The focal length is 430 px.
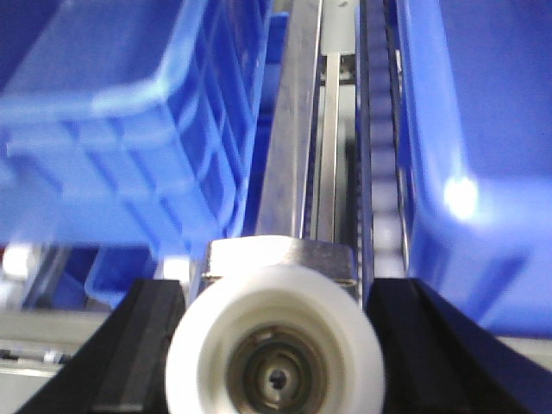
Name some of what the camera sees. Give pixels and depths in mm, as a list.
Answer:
- blue bin (483, 129): 378 mm
- steel rail (297, 129): 388 mm

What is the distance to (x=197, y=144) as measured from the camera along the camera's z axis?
0.273 meters

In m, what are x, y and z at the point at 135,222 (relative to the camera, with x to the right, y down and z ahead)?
(-0.105, 0.023, 0.324)

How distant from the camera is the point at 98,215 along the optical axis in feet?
1.052

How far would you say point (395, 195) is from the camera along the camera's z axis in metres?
0.373

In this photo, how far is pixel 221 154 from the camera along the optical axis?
312 millimetres

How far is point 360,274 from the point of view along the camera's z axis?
1.247ft

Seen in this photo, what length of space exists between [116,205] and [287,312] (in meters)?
0.242

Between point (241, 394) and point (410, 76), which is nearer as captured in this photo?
point (241, 394)

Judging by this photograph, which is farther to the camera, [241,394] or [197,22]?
[197,22]

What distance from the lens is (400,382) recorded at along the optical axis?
3.15 inches

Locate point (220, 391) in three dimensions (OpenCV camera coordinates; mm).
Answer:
(-11, 42, 90)

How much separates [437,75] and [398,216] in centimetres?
18.7

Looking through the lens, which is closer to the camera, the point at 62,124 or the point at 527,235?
the point at 527,235

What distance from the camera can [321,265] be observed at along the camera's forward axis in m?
0.123

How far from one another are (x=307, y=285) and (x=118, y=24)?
1.814ft

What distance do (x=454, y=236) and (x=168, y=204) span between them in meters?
0.197

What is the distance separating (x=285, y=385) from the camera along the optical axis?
0.095 m
